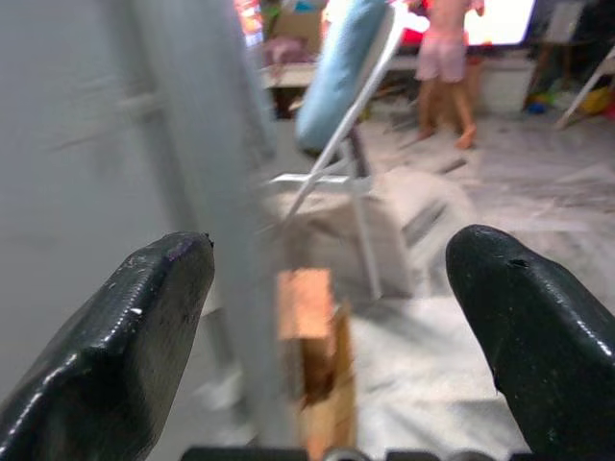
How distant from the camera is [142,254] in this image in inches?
3.11

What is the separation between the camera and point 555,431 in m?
0.063

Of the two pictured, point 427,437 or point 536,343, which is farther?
point 427,437

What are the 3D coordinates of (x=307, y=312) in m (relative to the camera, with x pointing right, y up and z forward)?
(-0.010, -0.184, 0.869)

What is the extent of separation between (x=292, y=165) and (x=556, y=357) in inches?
36.70

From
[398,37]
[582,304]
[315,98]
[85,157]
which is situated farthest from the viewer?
[315,98]

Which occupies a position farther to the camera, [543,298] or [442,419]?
[442,419]

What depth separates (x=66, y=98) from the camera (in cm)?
17.4

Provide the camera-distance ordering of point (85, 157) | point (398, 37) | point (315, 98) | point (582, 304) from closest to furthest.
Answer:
1. point (582, 304)
2. point (85, 157)
3. point (398, 37)
4. point (315, 98)

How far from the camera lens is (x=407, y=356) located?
3.277 feet

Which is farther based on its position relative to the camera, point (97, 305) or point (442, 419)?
point (442, 419)

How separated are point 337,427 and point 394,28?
0.842 metres

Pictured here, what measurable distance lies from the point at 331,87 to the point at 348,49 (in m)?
0.093

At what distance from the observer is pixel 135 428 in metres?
0.064

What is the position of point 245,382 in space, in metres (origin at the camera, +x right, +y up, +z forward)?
(-0.058, -0.134, 0.343)

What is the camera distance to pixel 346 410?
83.7cm

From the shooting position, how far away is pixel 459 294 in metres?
0.098

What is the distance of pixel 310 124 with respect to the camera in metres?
0.978

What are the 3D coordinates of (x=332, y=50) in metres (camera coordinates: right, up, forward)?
(0.050, 0.430, 0.936)

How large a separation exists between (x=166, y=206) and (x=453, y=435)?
86.7cm

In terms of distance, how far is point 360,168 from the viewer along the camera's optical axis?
0.986m

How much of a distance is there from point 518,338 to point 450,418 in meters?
0.935

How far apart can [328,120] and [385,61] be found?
8.16 inches
